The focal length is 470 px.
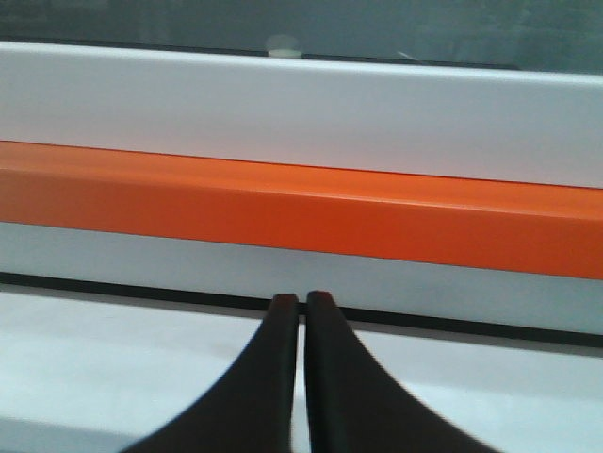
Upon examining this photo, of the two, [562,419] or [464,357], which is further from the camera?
[464,357]

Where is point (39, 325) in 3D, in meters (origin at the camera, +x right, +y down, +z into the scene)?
(-0.116, 0.049, 0.204)

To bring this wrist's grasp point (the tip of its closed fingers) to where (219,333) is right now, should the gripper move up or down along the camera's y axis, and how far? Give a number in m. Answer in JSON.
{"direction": "down", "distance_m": 0.023}

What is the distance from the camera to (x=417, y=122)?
16.8cm

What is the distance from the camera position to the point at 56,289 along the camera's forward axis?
22.7 cm

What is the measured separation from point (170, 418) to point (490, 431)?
0.12 m

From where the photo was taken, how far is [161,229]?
7.01 inches

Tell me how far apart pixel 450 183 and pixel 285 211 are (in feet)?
0.20

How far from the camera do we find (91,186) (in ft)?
0.57

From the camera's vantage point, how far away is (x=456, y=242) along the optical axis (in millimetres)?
166

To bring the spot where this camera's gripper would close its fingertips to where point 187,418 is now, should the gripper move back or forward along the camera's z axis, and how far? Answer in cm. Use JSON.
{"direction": "back", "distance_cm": 5.5}

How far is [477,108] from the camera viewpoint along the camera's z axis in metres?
0.16

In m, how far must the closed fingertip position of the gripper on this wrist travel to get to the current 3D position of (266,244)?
0.06

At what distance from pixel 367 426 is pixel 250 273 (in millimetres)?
147

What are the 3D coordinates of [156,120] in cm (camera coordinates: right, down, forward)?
(-5.7, -3.6, 18.0)

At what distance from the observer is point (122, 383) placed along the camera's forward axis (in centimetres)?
18.4

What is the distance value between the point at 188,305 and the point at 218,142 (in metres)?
0.08

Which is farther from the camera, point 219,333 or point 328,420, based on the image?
point 219,333

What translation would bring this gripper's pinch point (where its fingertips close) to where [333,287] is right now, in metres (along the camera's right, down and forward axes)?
(0.013, 0.003, 0.086)

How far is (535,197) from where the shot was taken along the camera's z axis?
6.58 inches

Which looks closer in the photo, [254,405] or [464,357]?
[254,405]

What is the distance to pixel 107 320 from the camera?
208 mm

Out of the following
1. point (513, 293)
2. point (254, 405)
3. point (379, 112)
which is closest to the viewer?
point (254, 405)

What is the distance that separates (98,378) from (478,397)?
14.9 cm

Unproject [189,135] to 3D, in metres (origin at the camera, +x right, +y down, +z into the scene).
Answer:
(-0.045, -0.030, 0.181)

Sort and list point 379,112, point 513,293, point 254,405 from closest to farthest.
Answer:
point 254,405, point 379,112, point 513,293

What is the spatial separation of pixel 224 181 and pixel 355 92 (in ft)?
0.19
